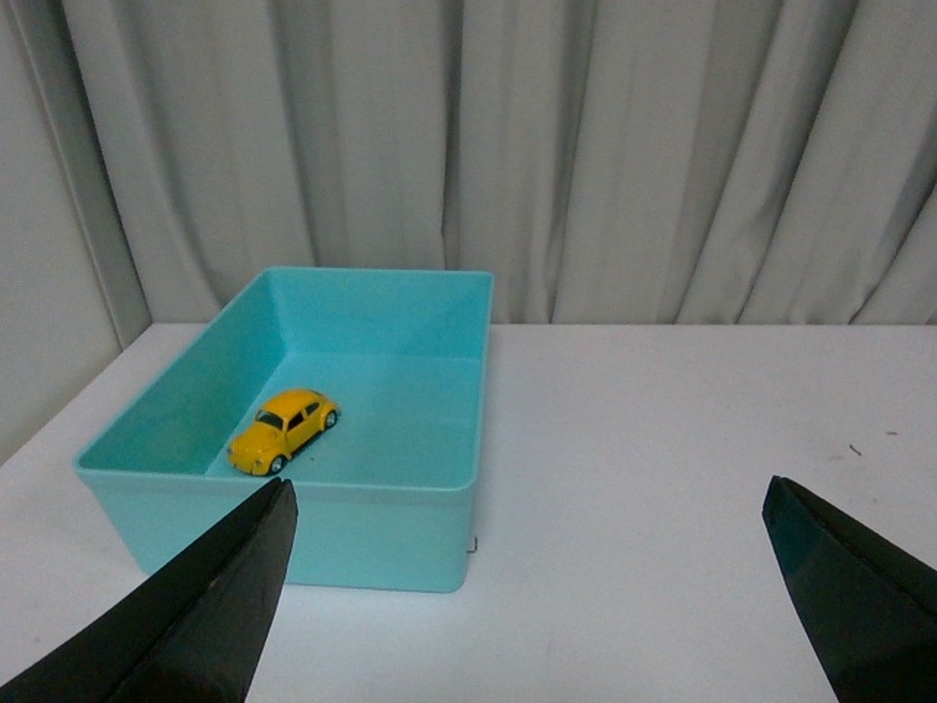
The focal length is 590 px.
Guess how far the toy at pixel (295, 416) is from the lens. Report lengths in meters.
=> about 0.475 meters
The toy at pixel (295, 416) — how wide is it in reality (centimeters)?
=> about 4.6 centimeters
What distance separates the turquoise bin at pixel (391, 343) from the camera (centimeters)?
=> about 61.9 centimeters
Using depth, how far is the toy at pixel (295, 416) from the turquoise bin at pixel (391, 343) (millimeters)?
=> about 168 millimeters
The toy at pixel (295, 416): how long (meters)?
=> about 0.089 meters
